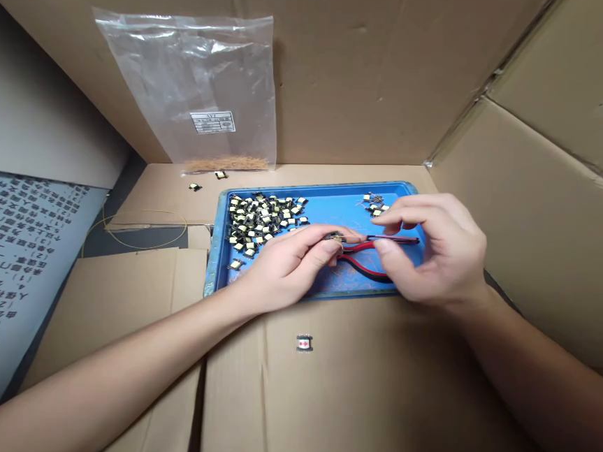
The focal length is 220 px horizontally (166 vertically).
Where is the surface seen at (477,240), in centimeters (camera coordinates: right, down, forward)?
(12.8, 1.4, 16.7)

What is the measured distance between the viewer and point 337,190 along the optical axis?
1.247ft

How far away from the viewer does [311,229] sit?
0.706 feet

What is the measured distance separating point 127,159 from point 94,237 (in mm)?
239

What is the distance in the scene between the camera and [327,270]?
0.314 meters

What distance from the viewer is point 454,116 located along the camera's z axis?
350 millimetres

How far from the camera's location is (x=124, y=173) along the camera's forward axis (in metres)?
0.430

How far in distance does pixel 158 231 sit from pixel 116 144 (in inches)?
10.53

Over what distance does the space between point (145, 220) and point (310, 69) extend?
1.263 ft

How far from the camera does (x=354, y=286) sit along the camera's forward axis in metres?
0.305

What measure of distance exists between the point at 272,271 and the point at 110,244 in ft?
0.968

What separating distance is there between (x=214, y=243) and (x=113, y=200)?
0.839ft

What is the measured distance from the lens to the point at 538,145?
0.252 m

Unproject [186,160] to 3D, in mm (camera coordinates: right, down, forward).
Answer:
(-216, -163, 407)

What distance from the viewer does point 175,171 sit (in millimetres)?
424

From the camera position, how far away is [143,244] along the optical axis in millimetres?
332

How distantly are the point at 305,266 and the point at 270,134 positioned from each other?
11.72 inches

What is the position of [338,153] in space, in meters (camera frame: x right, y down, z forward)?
(0.070, -0.182, 0.416)
